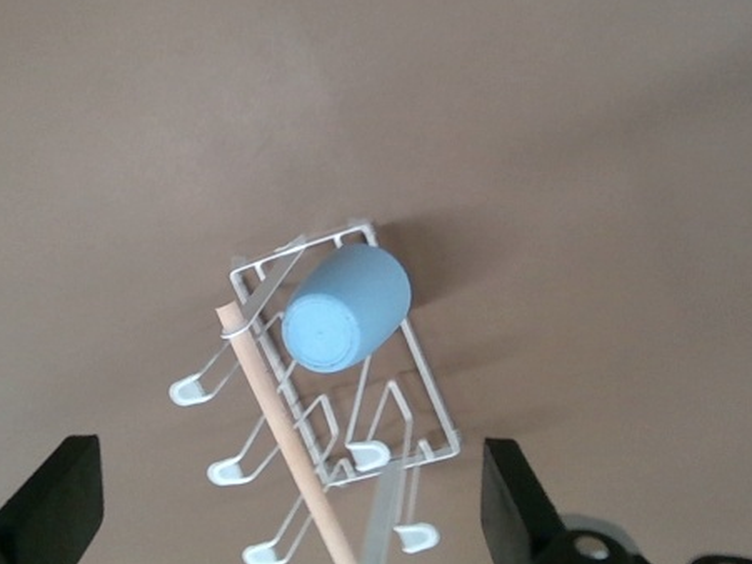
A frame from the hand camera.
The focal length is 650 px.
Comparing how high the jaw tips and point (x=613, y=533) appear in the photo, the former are higher.
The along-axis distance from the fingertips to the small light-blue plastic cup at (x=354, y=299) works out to 0.25 m.
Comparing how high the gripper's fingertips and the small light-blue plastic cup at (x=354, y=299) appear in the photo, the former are lower.
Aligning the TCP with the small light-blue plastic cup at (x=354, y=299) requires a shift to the right.
